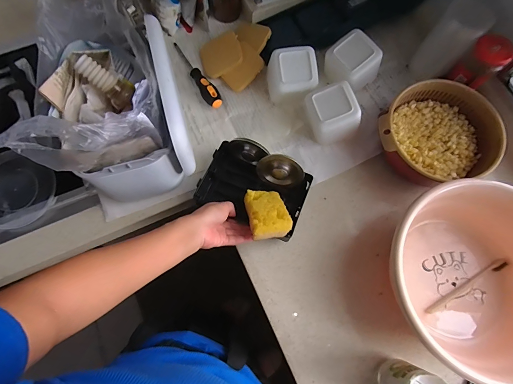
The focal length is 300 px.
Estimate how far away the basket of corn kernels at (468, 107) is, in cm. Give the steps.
Edges: (378, 131), (506, 132)
Actual size across the view ≈ 24.4 cm
Size in the image = √((506 - 378)² + (132 - 131)²) = 128 px
Depth = focal length × actual size / size in the image = 300 × 24.4 / 128 = 57.2 cm
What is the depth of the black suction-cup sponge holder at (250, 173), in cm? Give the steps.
Edges: (208, 166), (302, 206)
Actual size across the view ≈ 18.5 cm
Size in the image = √((302 - 208)² + (206 - 166)²) = 102 px
Depth = focal length × actual size / size in the image = 300 × 18.5 / 102 = 54.4 cm
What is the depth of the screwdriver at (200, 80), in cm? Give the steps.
Edges: (175, 42), (219, 107)
Actual size across the view ≈ 16.9 cm
Size in the image = √((219 - 175)² + (107 - 42)²) = 78 px
Depth = focal length × actual size / size in the image = 300 × 16.9 / 78 = 65.0 cm
